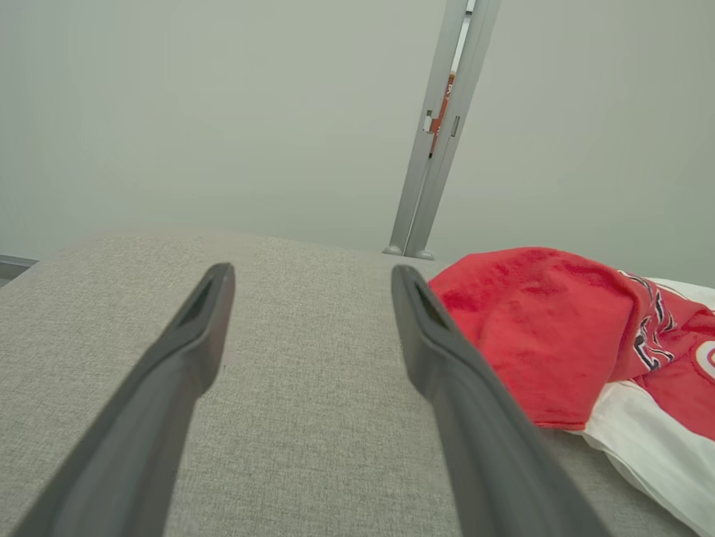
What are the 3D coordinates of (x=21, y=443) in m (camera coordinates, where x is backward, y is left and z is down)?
(-0.193, 0.188, 0.100)

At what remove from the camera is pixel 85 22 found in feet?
1.90

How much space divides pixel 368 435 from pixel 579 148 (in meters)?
0.68

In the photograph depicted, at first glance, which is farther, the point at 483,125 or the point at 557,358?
the point at 483,125

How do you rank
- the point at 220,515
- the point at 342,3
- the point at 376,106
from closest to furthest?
the point at 220,515
the point at 342,3
the point at 376,106

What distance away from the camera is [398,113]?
683mm

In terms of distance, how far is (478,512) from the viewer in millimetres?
62

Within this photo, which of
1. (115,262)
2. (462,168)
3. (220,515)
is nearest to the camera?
(220,515)

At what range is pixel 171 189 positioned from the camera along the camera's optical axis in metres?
0.73

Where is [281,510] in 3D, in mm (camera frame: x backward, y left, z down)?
(-199, 39, 124)

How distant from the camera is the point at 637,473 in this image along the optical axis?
241 mm

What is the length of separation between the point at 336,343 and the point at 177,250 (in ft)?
0.70

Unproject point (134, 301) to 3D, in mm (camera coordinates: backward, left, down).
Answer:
(-311, 190, 29)

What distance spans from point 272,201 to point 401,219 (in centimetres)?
25.3

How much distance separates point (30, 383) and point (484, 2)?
2.431ft

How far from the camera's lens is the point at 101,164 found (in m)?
0.69

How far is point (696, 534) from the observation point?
9.33 inches

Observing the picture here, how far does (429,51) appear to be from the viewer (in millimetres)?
639

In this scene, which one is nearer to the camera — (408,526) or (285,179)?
(408,526)

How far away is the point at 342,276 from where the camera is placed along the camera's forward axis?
0.40 m

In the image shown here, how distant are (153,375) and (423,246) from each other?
2.502ft

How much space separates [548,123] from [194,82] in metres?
0.61

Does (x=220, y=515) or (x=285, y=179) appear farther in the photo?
(x=285, y=179)
